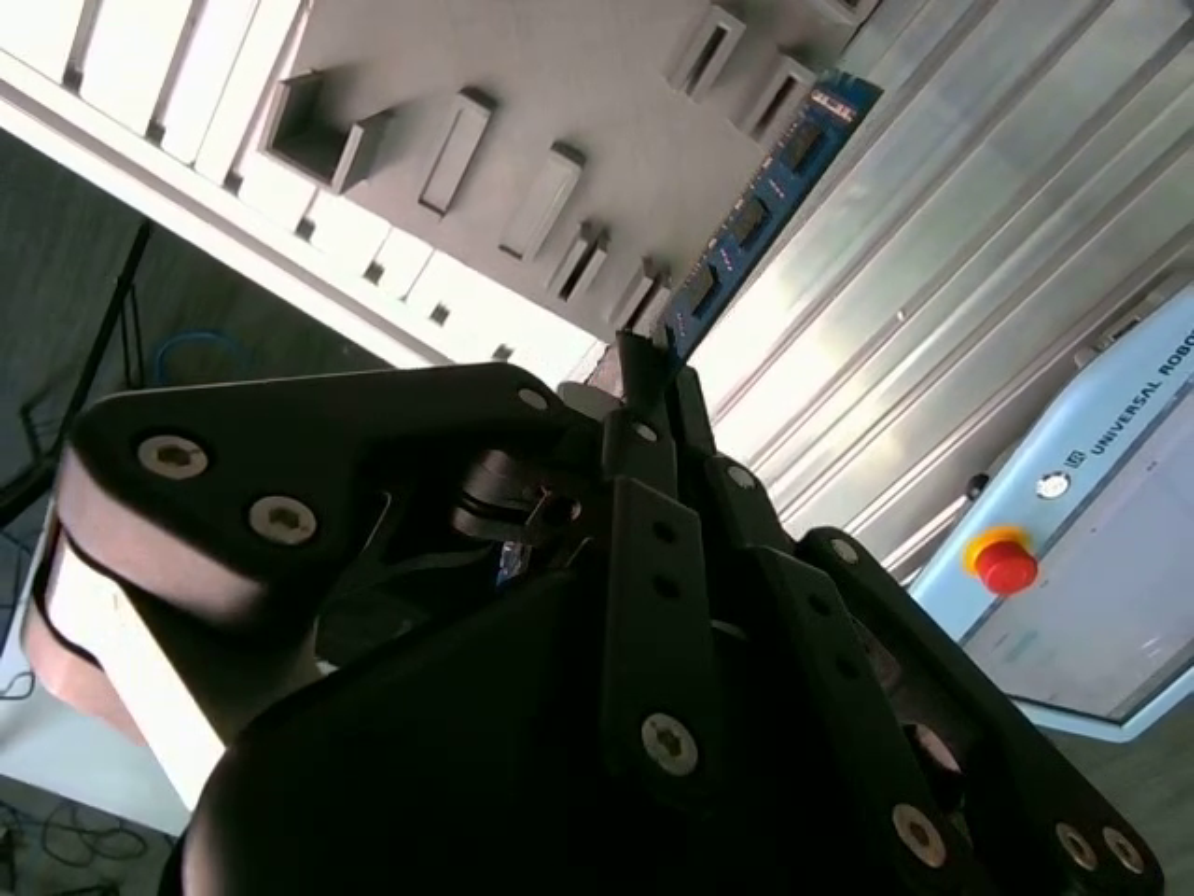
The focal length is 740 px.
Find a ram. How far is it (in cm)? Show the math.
Position in the image: (775, 178)
Opposite edges: (672, 331), (857, 76)
Apparent size = sqrt((857 - 672)^2 + (331 - 76)^2) = 315 px
Actual size ≈ 6.2 cm
Depth = focal length * actual size / apparent size = 740 * 6.2 / 315 = 14.6 cm
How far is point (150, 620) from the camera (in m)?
0.071
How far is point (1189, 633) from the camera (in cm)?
46.8
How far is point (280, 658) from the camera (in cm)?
7.4
